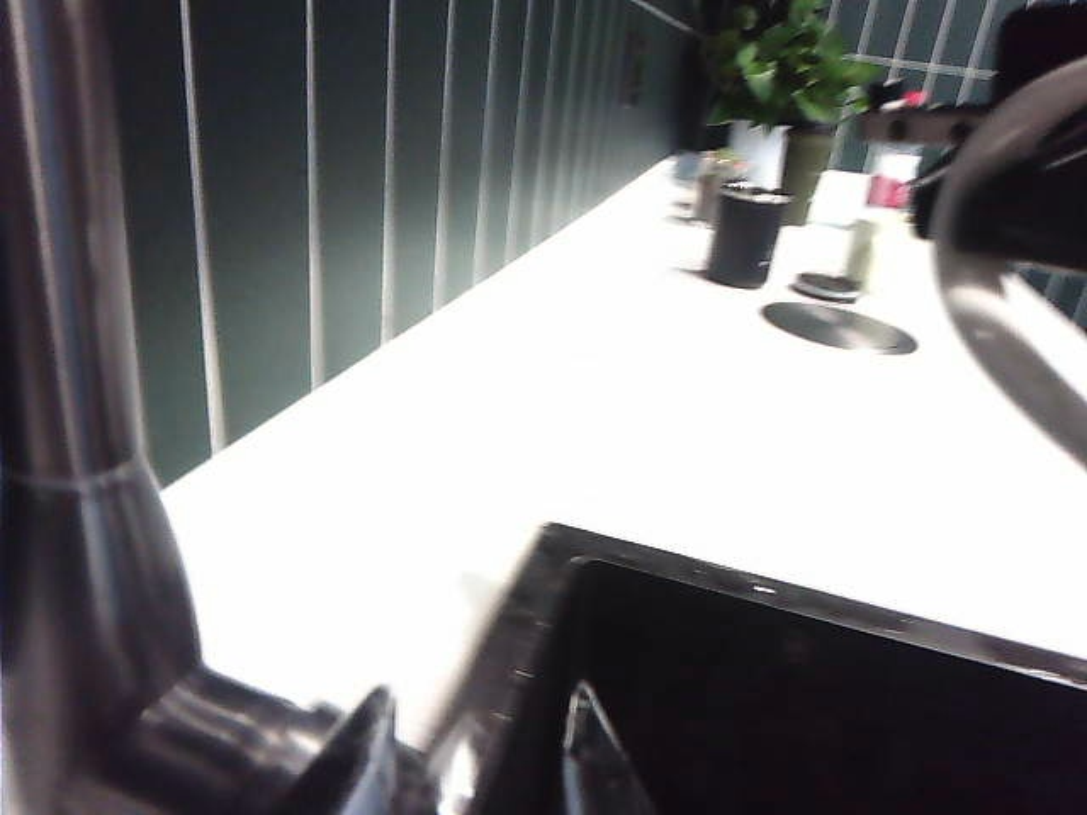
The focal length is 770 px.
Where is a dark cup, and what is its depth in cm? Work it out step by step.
Location: (748, 236)
Edge pixels: (731, 285), (757, 185)
Apparent size = sqrt((757 - 731)^2 + (285 - 185)^2) = 103 px
Actual size ≈ 11.7 cm
Depth = focal length * actual size / apparent size = 770 * 11.7 / 103 = 87.5 cm
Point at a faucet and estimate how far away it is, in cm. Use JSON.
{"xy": [70, 427], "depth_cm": 13.8}
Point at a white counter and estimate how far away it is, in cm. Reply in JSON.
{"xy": [561, 391], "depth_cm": 57.6}
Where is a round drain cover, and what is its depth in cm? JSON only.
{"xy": [836, 326], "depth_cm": 80.4}
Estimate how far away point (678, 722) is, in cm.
39.4
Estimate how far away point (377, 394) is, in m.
0.43
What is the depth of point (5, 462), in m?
0.14
